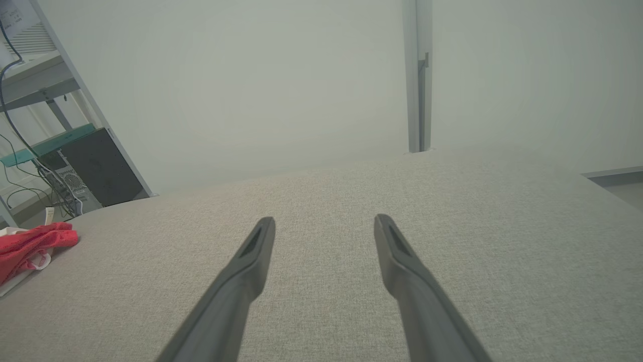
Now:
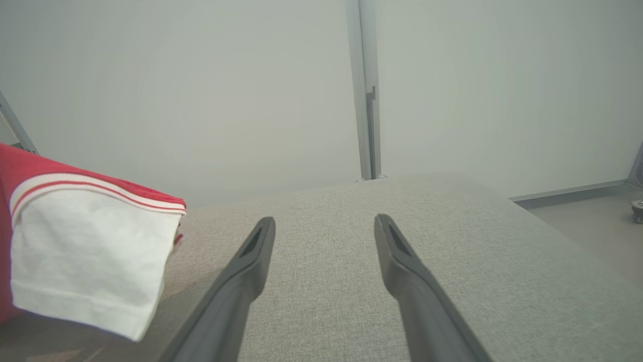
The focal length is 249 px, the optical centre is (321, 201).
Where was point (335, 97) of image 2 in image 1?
[385, 66]
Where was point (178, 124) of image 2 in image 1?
[232, 101]
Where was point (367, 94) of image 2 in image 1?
[420, 62]
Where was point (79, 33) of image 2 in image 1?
[142, 16]
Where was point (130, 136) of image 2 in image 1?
[191, 113]
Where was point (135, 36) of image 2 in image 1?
[193, 16]
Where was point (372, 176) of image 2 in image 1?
[421, 148]
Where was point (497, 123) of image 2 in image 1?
[566, 89]
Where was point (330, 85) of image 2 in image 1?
[380, 54]
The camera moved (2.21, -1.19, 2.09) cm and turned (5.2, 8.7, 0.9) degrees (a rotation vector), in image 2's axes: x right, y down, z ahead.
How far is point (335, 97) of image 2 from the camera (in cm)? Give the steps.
Same point in image 1: (385, 66)
Lens distortion: small
Without the rotation = (385, 66) rotated by (-5.2, -8.7, -0.9) degrees = (342, 96)
Shift in x = 342 - 335 = 7 px, too small to triangulate
Depth ~ 68.1 cm
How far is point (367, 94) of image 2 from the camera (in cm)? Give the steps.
Same point in image 1: (420, 62)
Lens distortion: small
Without the rotation = (420, 62) rotated by (-5.2, -8.7, -0.9) degrees = (373, 95)
Shift in x = 373 - 367 = 6 px, too small to triangulate
Depth ~ 68.2 cm
